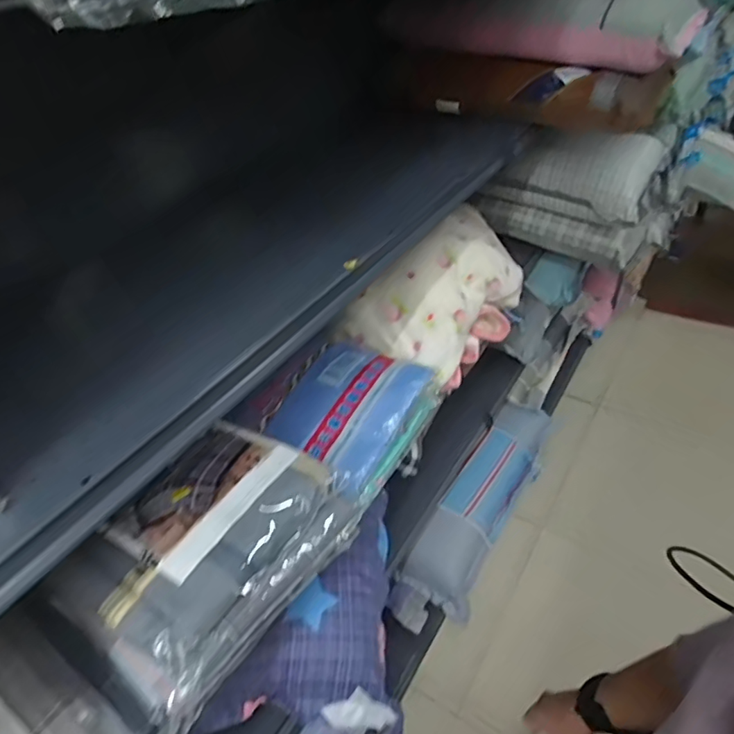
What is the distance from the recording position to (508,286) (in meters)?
1.069

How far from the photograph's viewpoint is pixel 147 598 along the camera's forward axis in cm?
55.2

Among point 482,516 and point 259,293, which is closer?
point 259,293

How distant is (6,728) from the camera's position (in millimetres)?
573

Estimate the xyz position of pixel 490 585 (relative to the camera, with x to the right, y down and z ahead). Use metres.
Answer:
(0.413, 0.730, 1.806)

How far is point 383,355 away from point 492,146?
423 mm

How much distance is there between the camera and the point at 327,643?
83.4 cm

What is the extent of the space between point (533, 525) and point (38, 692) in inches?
54.14

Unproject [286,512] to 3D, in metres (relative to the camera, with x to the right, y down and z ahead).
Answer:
(-0.095, 0.172, 0.640)

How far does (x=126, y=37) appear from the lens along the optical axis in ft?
2.904

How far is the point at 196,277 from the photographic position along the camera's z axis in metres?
1.112

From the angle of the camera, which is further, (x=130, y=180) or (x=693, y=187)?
(x=693, y=187)

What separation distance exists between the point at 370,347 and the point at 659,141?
0.885 meters

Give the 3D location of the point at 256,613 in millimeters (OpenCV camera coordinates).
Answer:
(-120, 269, 590)

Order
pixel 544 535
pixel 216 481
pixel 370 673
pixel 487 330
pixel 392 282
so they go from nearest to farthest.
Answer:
pixel 216 481
pixel 370 673
pixel 392 282
pixel 487 330
pixel 544 535

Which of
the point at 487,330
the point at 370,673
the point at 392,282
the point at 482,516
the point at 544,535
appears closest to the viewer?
the point at 370,673

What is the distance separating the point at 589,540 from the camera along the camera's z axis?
1.668 metres

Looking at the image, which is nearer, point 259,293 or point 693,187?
point 259,293

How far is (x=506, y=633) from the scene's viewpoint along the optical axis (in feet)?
5.963

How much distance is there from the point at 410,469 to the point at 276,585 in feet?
1.783

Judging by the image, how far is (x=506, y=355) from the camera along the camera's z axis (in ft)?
4.704

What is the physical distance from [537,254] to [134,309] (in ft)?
2.994

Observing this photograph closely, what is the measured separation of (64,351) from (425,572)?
909 millimetres
